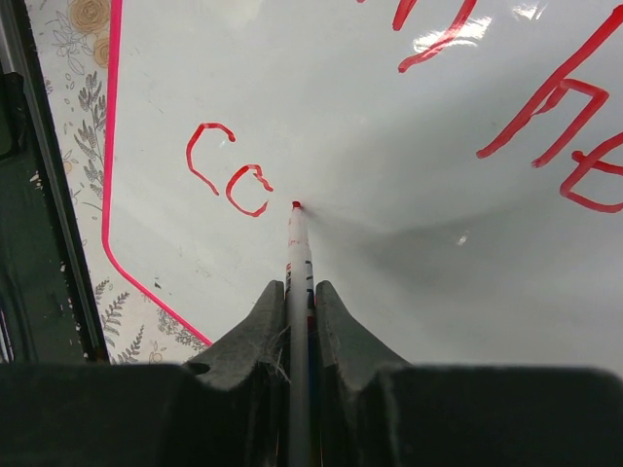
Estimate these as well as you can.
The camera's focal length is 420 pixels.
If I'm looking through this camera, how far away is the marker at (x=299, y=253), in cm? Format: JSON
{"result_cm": 15}
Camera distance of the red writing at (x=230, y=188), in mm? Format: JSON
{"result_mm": 217}
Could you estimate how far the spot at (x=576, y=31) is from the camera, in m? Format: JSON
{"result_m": 0.12}
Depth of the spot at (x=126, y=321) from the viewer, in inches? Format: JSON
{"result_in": 13}
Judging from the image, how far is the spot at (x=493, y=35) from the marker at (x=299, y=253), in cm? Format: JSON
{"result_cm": 9}
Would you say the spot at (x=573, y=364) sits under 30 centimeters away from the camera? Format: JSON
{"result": true}
